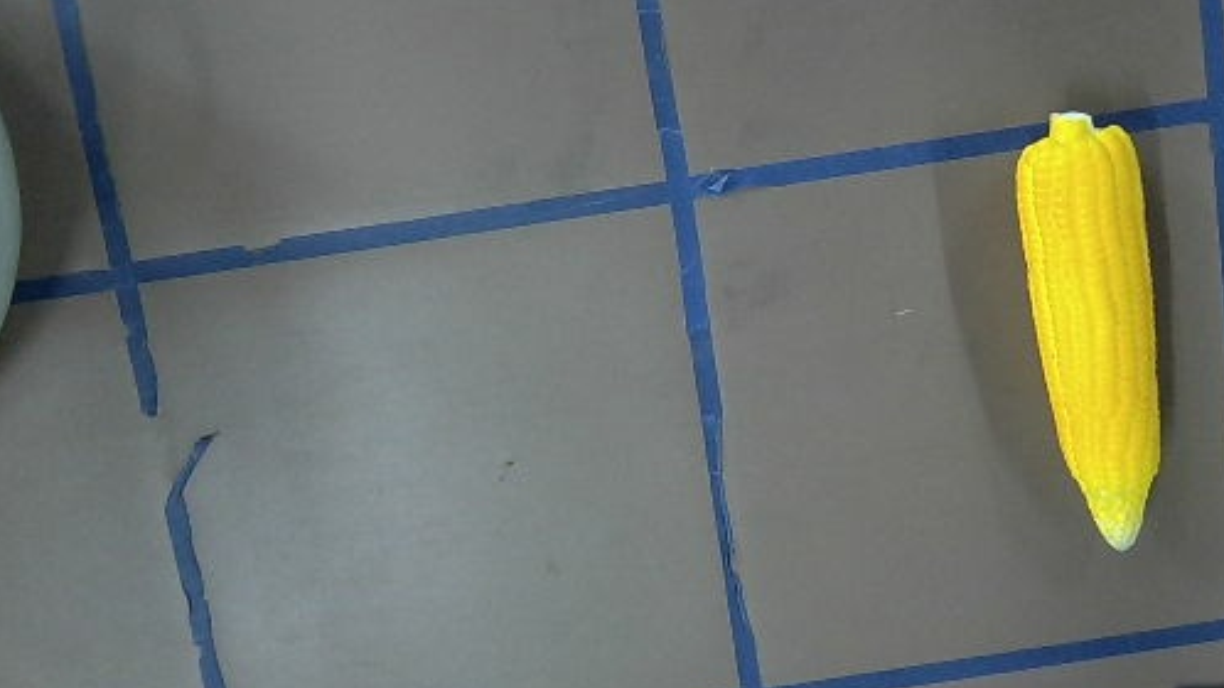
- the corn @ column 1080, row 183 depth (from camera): 45.2 cm.
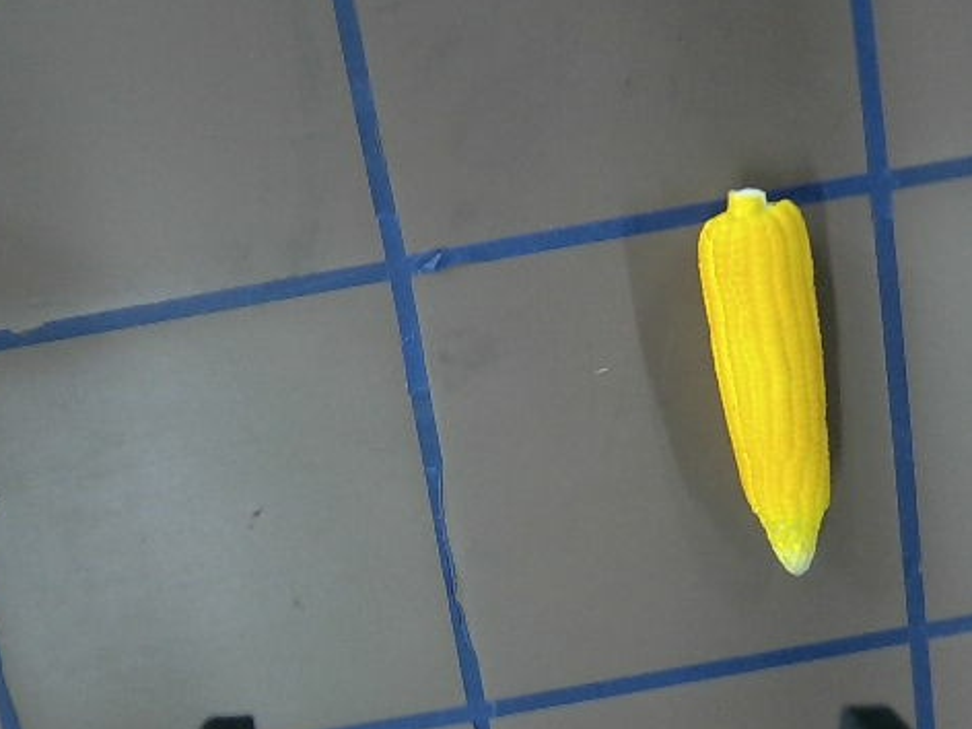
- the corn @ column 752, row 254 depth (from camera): 42.1 cm.
